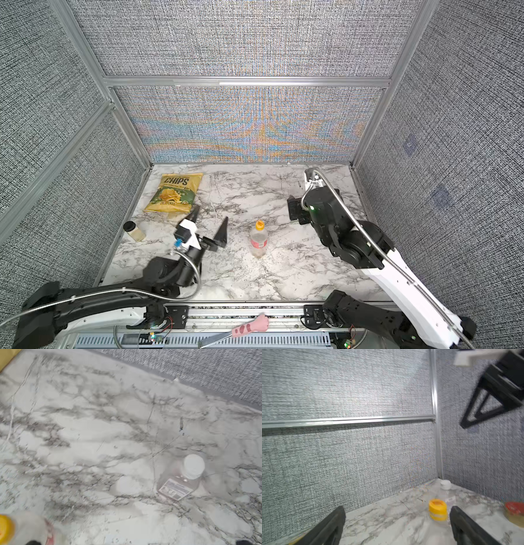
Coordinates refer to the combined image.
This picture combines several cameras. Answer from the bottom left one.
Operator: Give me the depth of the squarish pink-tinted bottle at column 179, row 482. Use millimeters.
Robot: About 383mm.
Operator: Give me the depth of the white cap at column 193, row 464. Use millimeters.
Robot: About 359mm.
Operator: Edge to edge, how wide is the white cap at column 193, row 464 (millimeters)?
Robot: About 39mm.
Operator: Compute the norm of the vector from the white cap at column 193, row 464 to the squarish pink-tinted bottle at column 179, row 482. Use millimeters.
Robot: About 48mm.
